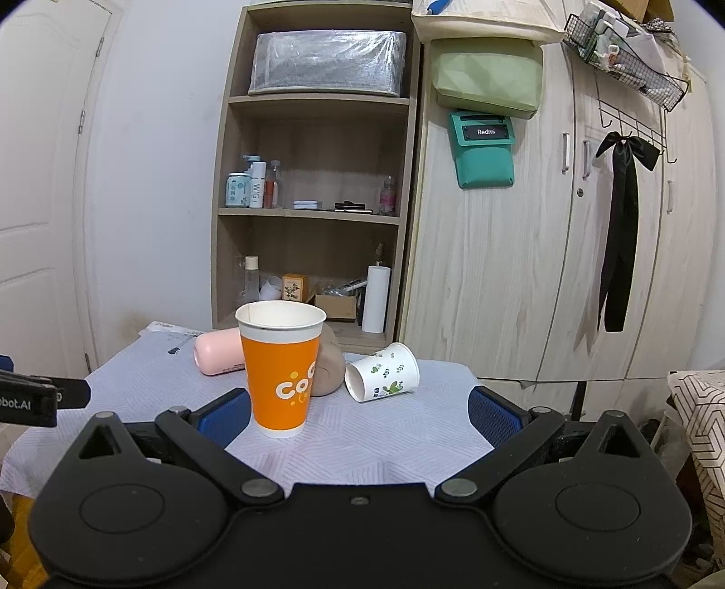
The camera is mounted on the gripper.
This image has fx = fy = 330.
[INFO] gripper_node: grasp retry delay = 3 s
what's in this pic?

A dark two-jawed gripper faces a cloth-covered table with an upright orange and white cup, a white cup on its side and a pink cylindrical item, with shelves and pale cupboard doors behind.

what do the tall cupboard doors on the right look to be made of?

They look like pale wood or wood-effect board.

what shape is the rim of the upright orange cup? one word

Round

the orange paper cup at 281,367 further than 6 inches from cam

Yes

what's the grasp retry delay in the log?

The grasp retry delay is 3 s.

